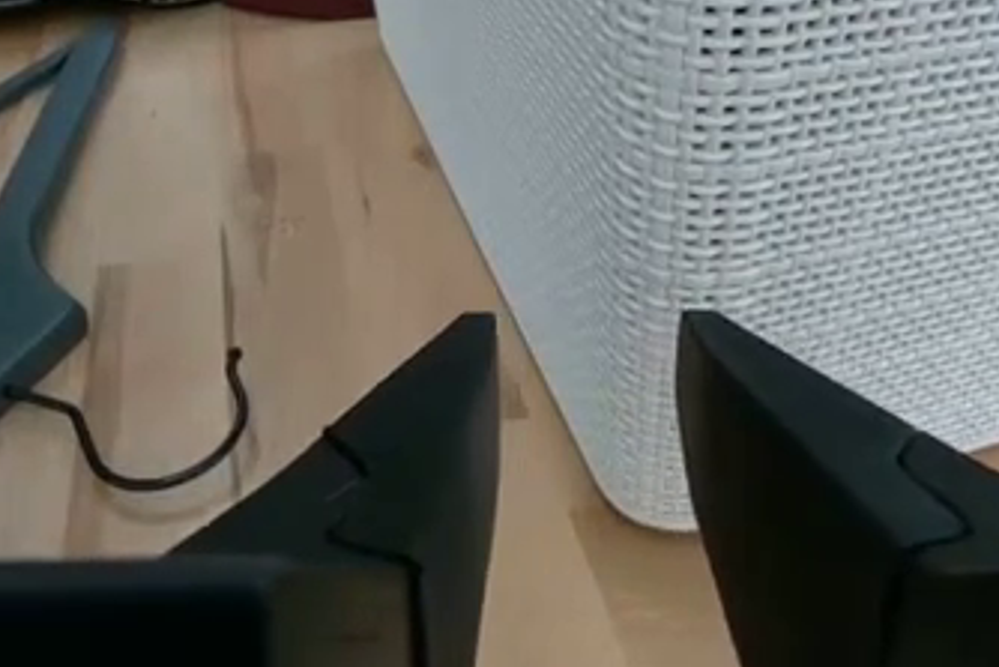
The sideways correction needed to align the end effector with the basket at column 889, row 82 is 5.8 cm to the right.
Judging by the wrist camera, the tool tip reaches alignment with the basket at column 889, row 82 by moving up.
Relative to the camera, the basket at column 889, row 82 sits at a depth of 17.9 cm.
